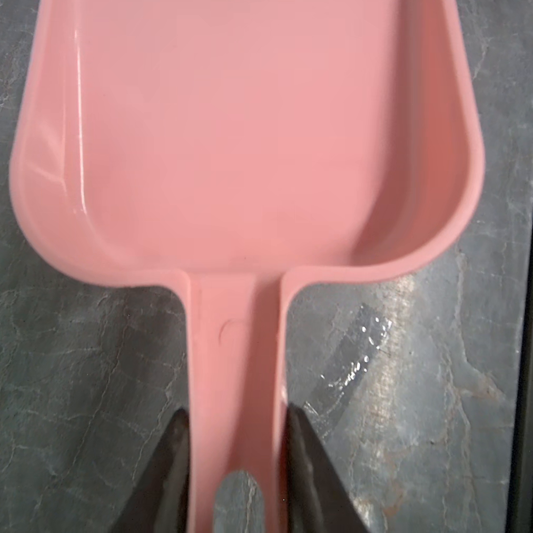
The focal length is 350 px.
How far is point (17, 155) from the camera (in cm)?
10.5
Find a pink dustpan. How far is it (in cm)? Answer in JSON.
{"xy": [247, 109], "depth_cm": 13.1}
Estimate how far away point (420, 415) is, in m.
0.18
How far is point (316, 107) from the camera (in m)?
0.13
